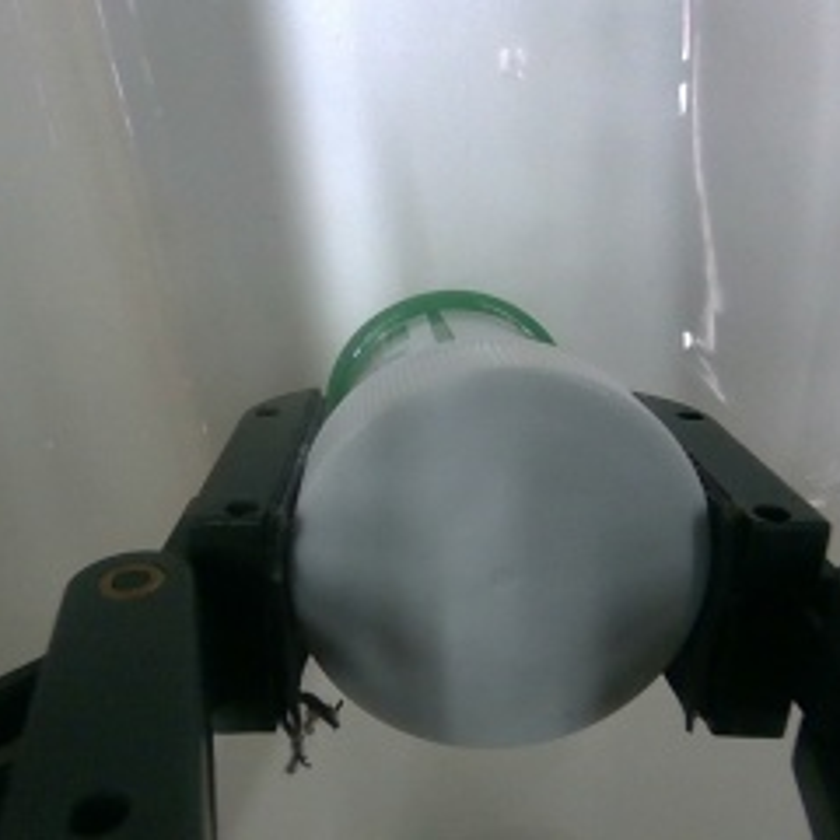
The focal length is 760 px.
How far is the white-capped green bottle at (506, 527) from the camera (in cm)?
7.9
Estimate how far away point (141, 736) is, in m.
0.053
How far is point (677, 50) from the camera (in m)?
0.144
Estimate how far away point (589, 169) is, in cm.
15.2
